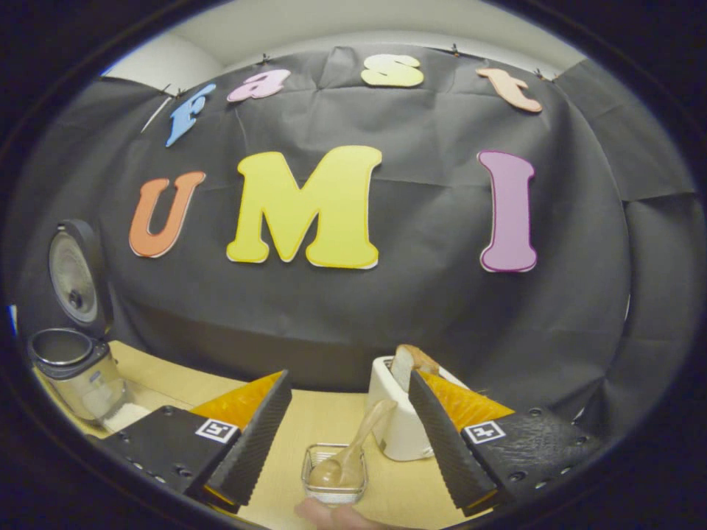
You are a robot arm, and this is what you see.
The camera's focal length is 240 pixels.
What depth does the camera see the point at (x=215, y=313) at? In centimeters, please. 48.7 centimeters
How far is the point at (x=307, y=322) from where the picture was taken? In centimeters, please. 47.1 centimeters
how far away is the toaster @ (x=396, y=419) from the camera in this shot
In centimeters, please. 24.9 centimeters
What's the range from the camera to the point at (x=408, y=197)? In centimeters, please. 47.2 centimeters
